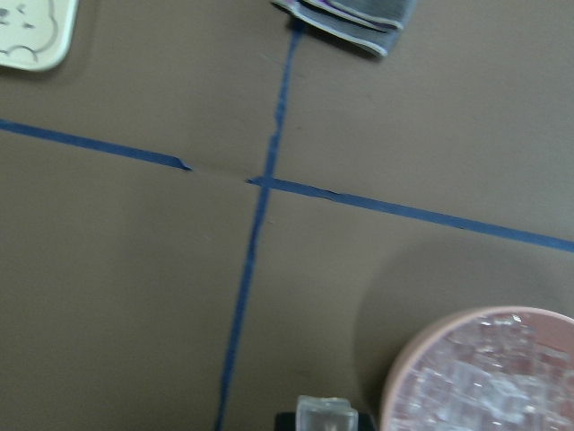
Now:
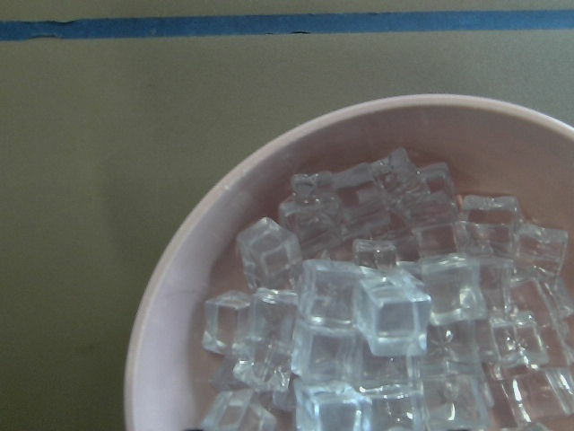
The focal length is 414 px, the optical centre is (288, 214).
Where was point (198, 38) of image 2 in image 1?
[404, 217]
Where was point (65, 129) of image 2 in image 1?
[319, 248]
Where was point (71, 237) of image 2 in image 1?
[305, 307]
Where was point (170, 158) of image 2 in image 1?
[372, 277]
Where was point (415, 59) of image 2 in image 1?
[521, 257]
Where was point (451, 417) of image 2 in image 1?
out of view
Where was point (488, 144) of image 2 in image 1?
[561, 330]
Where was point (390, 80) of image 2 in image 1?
[504, 265]
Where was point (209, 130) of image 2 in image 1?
[397, 267]
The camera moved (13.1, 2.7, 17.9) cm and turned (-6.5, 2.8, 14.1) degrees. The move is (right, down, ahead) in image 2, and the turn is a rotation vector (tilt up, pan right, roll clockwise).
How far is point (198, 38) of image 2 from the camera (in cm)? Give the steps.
Match in image 1: (404, 217)
Lens distortion: small
With the camera's turn undone = (404, 217) rotated by (6.5, -2.8, -14.1) degrees = (375, 145)
Disparity in x = 375 − 198 = 177 px
Pixels from centre = 375 − 288 = 87 px
Depth = (focal length × move right − pixels from centre × move ahead) ÷ disparity = (414 × 13.1 − 87 × 17.9) ÷ 177 = (5423.4 − 1557.3) ÷ 177 = 3866.1 ÷ 177 = 21.8 cm
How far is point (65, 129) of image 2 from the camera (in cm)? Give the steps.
Match in image 1: (319, 248)
Lens distortion: small
With the camera's turn undone = (319, 248) rotated by (6.5, -2.8, -14.1) degrees = (300, 195)
Disparity in x = 300 − 65 = 235 px
Pixels from centre = 300 − 288 = 12 px
Depth = (focal length × move right − pixels from centre × move ahead) ÷ disparity = (414 × 13.1 − 12 × 17.9) ÷ 235 = (5423.4 − 214.8) ÷ 235 = 5208.6 ÷ 235 = 22.2 cm
